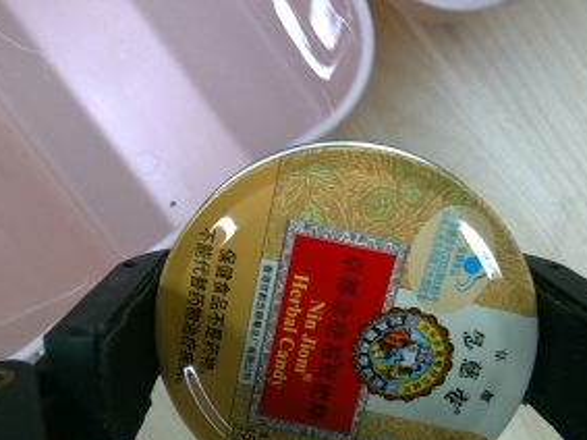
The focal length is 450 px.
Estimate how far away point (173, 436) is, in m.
0.27
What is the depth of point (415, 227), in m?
0.07
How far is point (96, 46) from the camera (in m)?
0.24
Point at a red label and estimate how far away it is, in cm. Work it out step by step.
Location: (339, 275)
Opposite edges: (304, 425), (346, 245)
Size in pixels = sqrt((346 - 304)**2 + (425 - 245)**2) = 185 px
Physical size ~ 3.1 cm
Distance from the camera = focal length * physical size / size in pixels = 450 * 3.1 / 185 = 7.5 cm
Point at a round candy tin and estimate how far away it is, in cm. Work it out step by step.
Location: (347, 335)
Opposite edges: (158, 319), (536, 319)
Size in pixels = 536 - 158 = 378 px
Physical size ~ 6.1 cm
Distance from the camera = focal length * physical size / size in pixels = 450 * 6.1 / 378 = 7.3 cm
